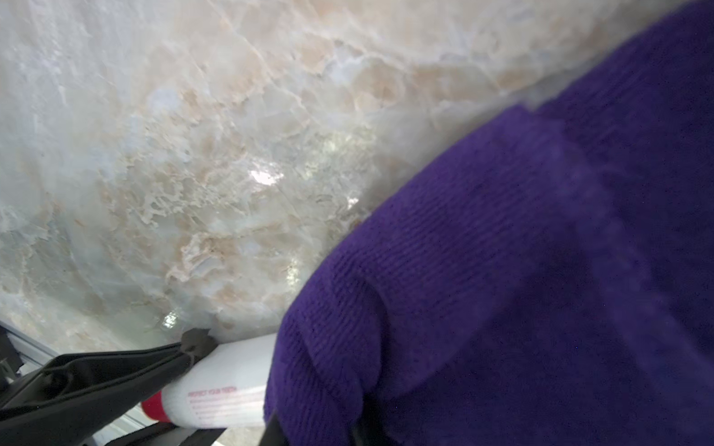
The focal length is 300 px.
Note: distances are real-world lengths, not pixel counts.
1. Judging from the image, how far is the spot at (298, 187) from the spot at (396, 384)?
0.065 metres
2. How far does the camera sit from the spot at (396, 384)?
0.091 metres
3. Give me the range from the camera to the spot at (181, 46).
0.089 metres
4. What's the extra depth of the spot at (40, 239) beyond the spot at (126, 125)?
0.050 metres
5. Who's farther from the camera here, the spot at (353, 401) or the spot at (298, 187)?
The spot at (298, 187)
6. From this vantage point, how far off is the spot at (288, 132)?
0.092 metres
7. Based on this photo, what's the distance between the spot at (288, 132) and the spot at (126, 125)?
0.067 metres
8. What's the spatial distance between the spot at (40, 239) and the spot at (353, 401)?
0.199 metres
